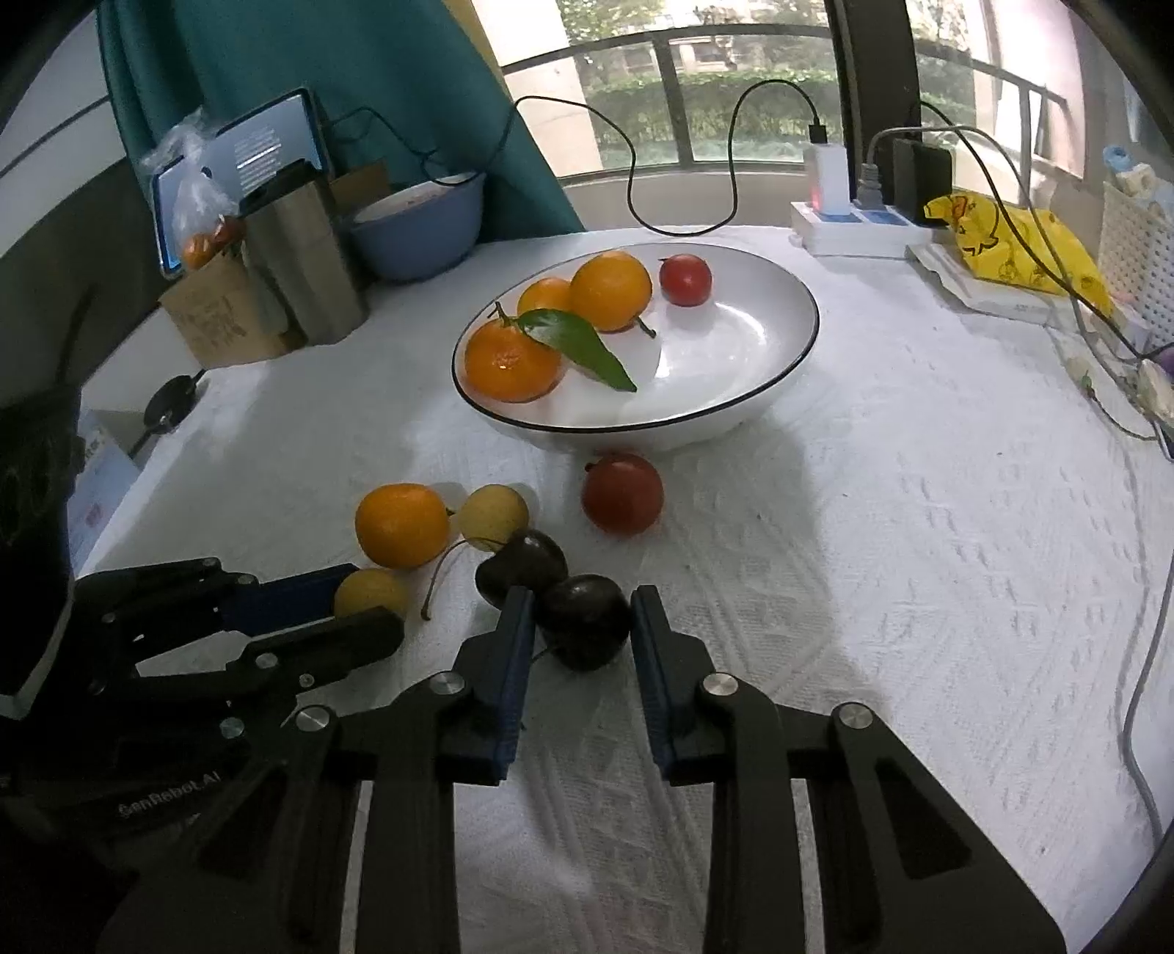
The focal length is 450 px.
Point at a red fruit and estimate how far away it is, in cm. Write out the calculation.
Pixel: (622, 494)
Edge pixels: (622, 453), (622, 537)
Size in the image = 537 - 453 = 84 px
True size: about 2.7 cm
Distance = focal length * true size / size in the image = 450 * 2.7 / 84 = 14.5 cm
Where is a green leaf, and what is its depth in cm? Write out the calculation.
Pixel: (579, 351)
Edge pixels: (529, 310), (629, 375)
Size in the image = sqrt((629 - 529)^2 + (375 - 310)^2) = 119 px
True size: about 5.2 cm
Distance = focal length * true size / size in the image = 450 * 5.2 / 119 = 19.7 cm
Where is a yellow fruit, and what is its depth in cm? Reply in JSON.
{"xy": [370, 593], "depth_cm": 13.8}
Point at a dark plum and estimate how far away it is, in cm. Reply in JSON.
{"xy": [587, 621], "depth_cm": 11.1}
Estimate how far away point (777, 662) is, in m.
0.112
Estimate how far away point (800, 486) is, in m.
0.149
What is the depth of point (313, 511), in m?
0.204
